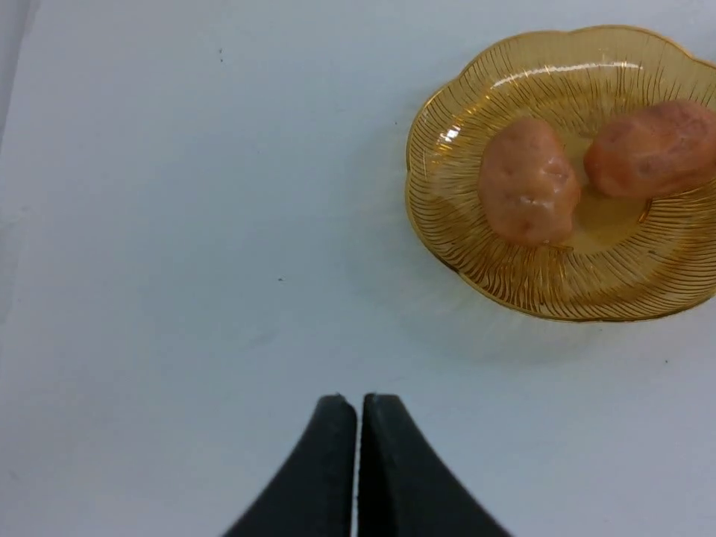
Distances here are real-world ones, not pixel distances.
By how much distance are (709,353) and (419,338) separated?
18.4 centimetres

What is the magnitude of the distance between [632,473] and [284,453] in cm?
22.0

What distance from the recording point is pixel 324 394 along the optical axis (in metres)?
0.470

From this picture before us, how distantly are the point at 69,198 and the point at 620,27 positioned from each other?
472 mm

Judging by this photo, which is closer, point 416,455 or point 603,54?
point 416,455

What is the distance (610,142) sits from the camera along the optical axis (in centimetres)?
45.0

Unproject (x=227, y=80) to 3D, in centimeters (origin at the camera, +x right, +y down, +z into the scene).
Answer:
(-12.1, -17.3, 62.3)

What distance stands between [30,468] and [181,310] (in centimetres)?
15.5

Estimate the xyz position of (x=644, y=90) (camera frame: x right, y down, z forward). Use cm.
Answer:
(21.0, -13.0, 50.2)

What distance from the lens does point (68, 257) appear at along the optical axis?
1.850ft

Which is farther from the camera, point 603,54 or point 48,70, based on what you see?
point 48,70

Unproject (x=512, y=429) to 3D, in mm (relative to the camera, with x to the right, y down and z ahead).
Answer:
(99, 104, 435)

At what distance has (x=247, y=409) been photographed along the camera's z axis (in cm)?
47.5

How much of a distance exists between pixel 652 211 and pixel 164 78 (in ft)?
1.457

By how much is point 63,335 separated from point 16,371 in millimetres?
44

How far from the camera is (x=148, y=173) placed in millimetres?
590

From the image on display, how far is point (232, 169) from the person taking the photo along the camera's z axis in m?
0.575

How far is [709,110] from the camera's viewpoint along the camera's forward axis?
1.453 feet

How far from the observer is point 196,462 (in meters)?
0.464

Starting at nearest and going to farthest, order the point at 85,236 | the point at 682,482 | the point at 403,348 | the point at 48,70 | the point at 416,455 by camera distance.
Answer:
1. the point at 416,455
2. the point at 682,482
3. the point at 403,348
4. the point at 85,236
5. the point at 48,70

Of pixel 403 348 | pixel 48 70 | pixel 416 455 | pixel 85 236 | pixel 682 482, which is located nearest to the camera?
pixel 416 455

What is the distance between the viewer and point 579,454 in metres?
0.421

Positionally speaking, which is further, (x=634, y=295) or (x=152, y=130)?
(x=152, y=130)
